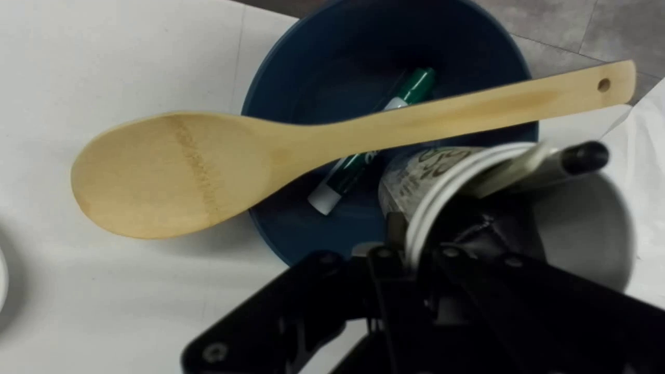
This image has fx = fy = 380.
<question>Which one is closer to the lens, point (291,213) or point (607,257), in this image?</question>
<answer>Point (607,257)</answer>
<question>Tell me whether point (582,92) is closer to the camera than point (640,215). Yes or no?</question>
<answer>Yes</answer>
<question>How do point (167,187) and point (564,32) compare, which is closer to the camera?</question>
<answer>Point (167,187)</answer>
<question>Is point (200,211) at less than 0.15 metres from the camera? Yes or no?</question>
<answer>No</answer>
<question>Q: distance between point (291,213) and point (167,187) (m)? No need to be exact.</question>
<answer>0.09 metres</answer>
